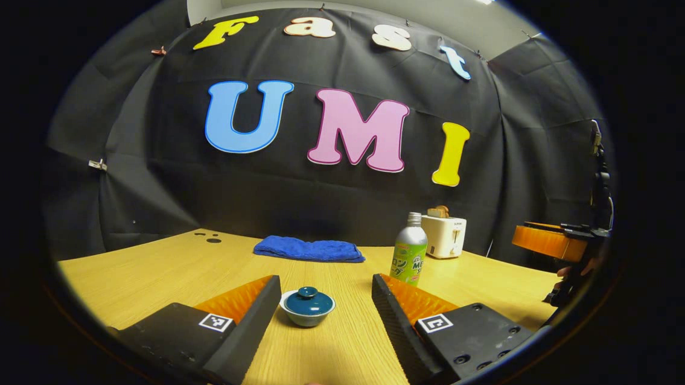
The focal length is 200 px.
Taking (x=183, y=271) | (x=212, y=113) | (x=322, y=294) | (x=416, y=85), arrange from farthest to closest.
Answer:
(x=416, y=85), (x=212, y=113), (x=183, y=271), (x=322, y=294)

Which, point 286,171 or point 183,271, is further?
point 286,171

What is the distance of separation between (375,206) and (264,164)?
0.463 m

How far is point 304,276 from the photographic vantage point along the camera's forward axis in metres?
0.424

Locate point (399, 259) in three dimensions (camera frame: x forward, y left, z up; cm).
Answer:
(33.5, -10.7, -14.2)

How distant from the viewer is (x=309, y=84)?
2.148ft

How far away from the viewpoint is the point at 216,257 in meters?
0.426

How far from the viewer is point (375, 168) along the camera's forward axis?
742mm

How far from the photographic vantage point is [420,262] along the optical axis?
32.7 cm

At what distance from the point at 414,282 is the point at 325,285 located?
0.190m

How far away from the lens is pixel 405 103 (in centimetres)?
72.8

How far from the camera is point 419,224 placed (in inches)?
13.62

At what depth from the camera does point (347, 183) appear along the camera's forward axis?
733 mm

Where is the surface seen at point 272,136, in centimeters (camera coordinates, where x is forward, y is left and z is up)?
(65.1, 25.2, 23.0)

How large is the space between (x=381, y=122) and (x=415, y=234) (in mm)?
557

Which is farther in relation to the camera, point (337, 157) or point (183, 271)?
point (337, 157)

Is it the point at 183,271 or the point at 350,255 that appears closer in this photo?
the point at 183,271

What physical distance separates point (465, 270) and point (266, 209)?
74.1 cm

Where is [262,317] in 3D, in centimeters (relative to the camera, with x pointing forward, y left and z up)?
(9.2, 5.0, -9.1)

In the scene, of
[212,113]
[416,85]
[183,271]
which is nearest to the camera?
[183,271]

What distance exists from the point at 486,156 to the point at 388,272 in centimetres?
86.1

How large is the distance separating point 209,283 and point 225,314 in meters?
0.303

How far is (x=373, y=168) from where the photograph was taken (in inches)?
29.16
